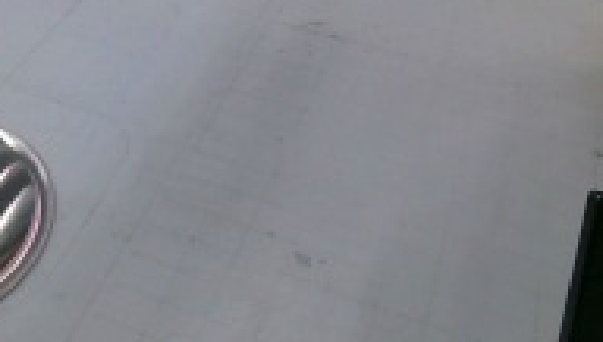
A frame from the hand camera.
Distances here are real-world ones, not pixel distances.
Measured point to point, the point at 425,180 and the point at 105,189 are 17.7cm apart.
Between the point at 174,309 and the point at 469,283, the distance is 14.6cm.
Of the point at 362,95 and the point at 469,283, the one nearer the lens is the point at 469,283.
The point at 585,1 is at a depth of 54.5cm.
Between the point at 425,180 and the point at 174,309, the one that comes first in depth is the point at 174,309.
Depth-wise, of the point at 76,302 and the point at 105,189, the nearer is the point at 76,302.
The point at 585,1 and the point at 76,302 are 43.0cm apart.
